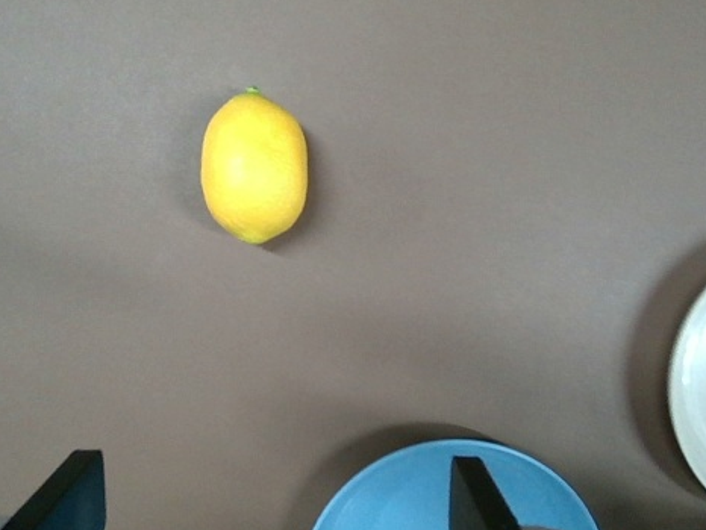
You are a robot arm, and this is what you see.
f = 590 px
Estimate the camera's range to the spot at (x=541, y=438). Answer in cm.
roughly 40.2 cm
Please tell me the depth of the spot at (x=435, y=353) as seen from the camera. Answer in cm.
roughly 39.2 cm
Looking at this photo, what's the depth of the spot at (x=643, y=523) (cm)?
roughly 41.1 cm
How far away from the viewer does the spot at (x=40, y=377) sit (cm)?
roughly 37.5 cm
